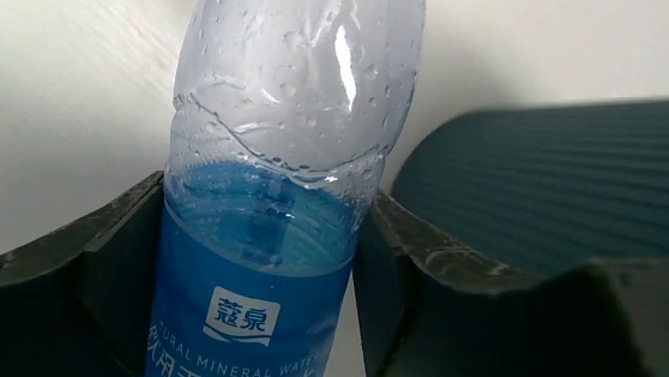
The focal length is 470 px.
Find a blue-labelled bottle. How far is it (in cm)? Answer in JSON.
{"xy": [259, 315], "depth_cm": 10.4}
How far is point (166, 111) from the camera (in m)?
0.249
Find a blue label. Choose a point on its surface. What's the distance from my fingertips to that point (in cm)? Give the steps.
Where the fingertips would meet: pixel (259, 183), depth ≈ 14.9 cm
Blue label: pixel (241, 335), depth ≈ 10.4 cm
Forward = object depth - fingertip depth = 10.4 - 14.9 = -4.5 cm
Right of the fingertips ≈ -0.2 cm
Down from the fingertips ≈ 2.9 cm
Straight-line distance = √(forward² + right² + down²) = √((-4.5)² + (-0.2)² + 2.9²) = 5.4 cm
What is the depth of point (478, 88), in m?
0.308
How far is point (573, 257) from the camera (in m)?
0.164
